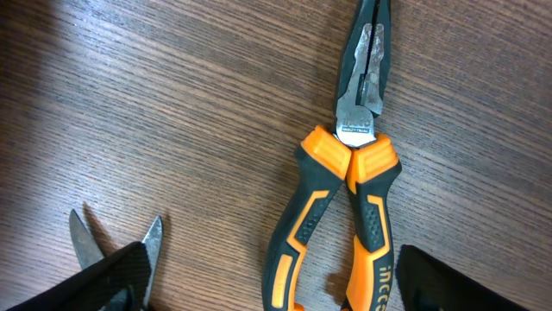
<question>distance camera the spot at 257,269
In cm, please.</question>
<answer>14.4</answer>
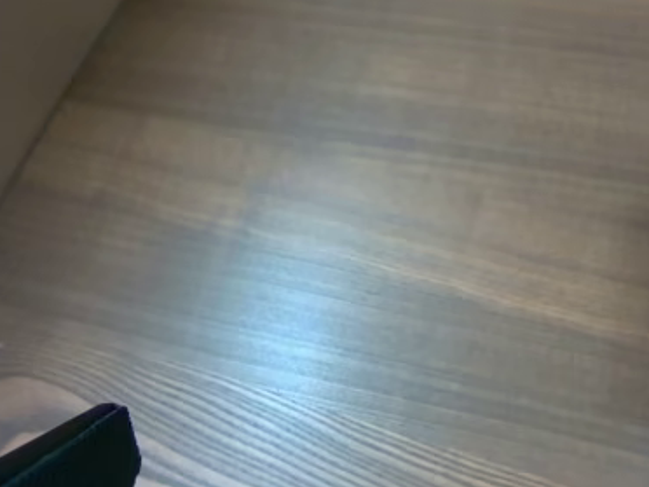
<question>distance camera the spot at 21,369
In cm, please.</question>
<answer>54.7</answer>
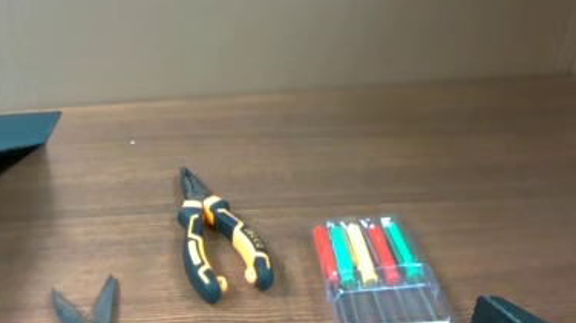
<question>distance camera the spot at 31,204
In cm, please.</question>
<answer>42.4</answer>
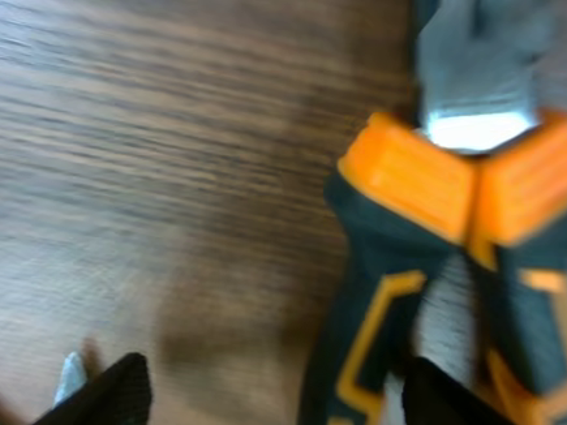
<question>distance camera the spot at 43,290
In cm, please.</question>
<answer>9.3</answer>
